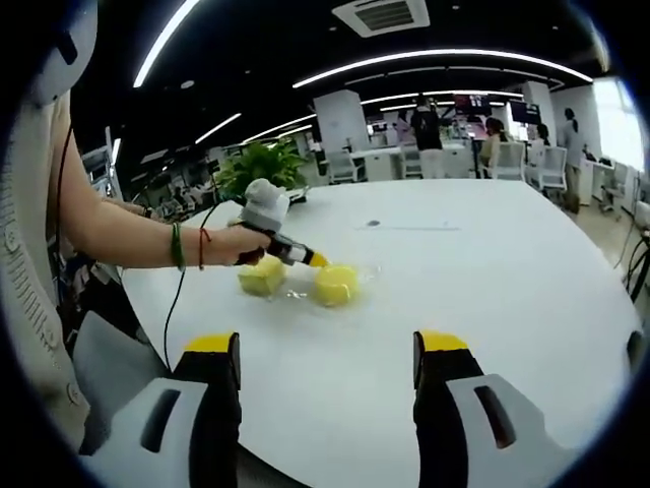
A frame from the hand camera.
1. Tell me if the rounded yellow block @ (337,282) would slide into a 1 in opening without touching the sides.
No
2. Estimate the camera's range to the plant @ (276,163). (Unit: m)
About 0.779 m from the camera.
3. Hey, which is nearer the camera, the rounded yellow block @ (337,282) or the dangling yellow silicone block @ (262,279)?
the rounded yellow block
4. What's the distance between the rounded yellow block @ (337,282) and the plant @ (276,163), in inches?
My estimate is 23.8 in.
